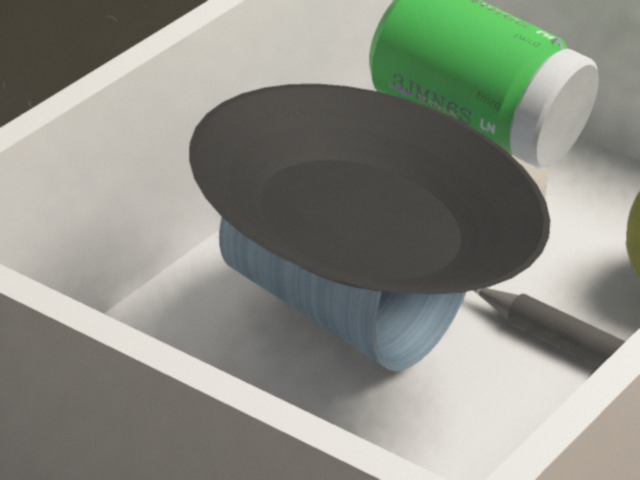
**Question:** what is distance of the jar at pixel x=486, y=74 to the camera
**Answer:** Around 94.9 cm

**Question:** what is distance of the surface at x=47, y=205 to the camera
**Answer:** Around 91.0 cm

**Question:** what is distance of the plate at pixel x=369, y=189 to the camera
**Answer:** Around 89.1 cm

